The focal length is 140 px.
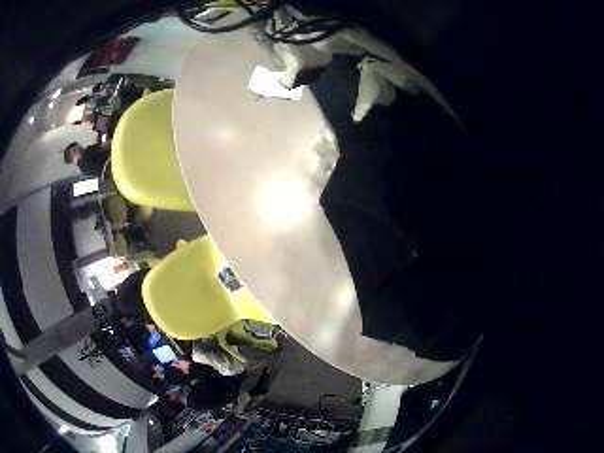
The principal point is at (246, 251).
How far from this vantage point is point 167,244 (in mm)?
2086

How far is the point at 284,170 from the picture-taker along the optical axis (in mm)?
118

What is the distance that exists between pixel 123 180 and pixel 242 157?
1.106 ft

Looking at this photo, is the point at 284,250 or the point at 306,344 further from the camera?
the point at 306,344

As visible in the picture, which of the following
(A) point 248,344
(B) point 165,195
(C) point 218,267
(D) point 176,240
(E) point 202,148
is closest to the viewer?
(E) point 202,148

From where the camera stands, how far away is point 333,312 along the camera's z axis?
13.1 centimetres

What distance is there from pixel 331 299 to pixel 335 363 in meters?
0.119

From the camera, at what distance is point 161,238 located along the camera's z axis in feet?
7.088

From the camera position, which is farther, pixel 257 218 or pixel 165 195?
pixel 165 195

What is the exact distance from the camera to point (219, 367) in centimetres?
87.5

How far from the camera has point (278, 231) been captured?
0.465 feet

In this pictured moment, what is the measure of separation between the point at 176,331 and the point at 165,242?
1.909 metres

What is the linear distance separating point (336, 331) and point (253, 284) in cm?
12.0

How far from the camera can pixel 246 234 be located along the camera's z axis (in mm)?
166

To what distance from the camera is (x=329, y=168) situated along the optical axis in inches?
3.75

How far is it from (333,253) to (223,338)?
1.301 metres

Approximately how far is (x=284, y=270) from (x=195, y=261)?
0.582 meters

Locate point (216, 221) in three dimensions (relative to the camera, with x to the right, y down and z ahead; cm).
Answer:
(-4.0, -4.1, 18.8)

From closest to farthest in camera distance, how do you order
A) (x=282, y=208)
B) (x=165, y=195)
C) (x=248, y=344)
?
(x=282, y=208) → (x=165, y=195) → (x=248, y=344)

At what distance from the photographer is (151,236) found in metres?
2.404

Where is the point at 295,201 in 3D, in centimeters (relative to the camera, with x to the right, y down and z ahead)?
(4.6, -4.7, 12.2)

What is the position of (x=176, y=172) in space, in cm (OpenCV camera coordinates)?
(-18.4, -21.0, 32.2)

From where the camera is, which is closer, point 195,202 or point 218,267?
point 195,202
